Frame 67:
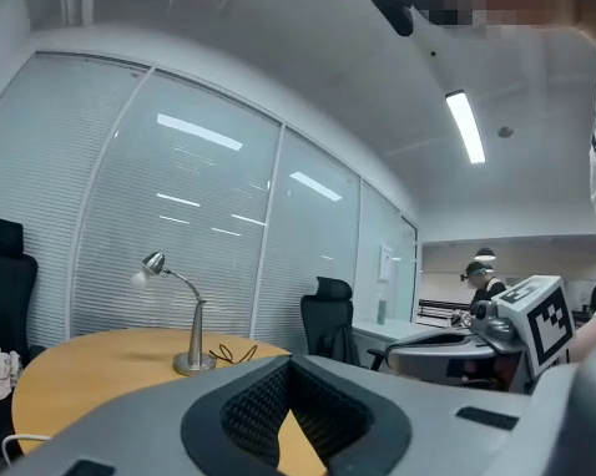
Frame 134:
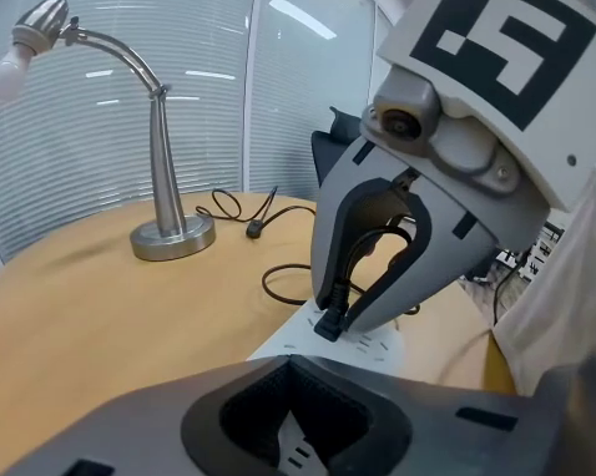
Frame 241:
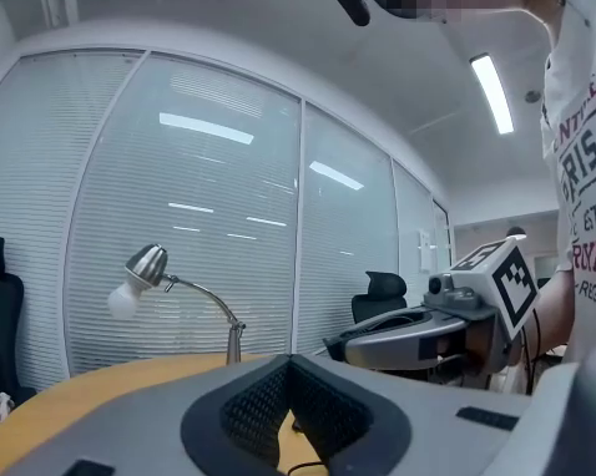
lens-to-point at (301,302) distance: 39 inches.
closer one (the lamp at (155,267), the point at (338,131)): The lamp at (155,267).
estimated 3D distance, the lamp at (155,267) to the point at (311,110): 59 inches.
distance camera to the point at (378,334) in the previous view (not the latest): 5 inches.
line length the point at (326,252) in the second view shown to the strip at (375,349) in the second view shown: 3 inches.
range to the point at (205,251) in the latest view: 30 inches.
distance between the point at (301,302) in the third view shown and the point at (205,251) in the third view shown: 22 inches.
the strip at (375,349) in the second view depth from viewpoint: 5 inches.
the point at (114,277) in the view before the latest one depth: 7 inches.
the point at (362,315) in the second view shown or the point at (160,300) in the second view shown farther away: The point at (160,300) in the second view shown.
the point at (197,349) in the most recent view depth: 26 inches.
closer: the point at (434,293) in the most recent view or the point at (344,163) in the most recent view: The point at (434,293) in the most recent view.
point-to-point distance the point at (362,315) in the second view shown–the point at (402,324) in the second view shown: 4 inches.
